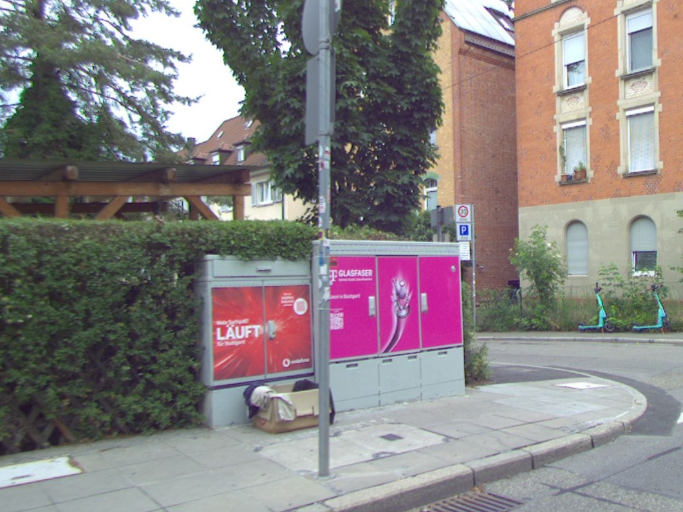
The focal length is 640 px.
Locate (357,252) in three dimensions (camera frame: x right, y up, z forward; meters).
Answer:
(0.18, 0.04, 6.78)

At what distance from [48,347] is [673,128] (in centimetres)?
1931

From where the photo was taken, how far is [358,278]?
6.76 metres

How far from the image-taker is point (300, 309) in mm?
6578

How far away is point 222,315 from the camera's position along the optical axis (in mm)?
6054

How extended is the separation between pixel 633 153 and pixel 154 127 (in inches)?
771

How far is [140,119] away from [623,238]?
20.6 meters

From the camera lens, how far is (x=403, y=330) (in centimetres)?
707

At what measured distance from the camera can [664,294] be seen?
18.3 m

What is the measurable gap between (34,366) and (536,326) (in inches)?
630

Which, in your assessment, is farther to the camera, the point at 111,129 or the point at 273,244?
the point at 111,129

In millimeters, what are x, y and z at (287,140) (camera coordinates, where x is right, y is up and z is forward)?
(-752, 1581, 9252)

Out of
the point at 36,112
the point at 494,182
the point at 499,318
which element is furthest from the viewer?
the point at 494,182

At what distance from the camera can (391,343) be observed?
696 centimetres

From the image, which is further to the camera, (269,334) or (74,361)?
(269,334)

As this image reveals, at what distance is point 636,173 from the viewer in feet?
66.3

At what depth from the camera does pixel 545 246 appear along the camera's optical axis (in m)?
18.8

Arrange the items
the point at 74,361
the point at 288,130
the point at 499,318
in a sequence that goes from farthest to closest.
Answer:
the point at 499,318, the point at 288,130, the point at 74,361

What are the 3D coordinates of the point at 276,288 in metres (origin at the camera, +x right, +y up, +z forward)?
(-0.63, -0.31, 6.40)

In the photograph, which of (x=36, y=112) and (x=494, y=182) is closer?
(x=36, y=112)

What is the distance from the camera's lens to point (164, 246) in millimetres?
6090

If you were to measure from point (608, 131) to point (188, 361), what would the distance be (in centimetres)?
1886

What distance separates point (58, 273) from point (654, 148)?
19472 millimetres
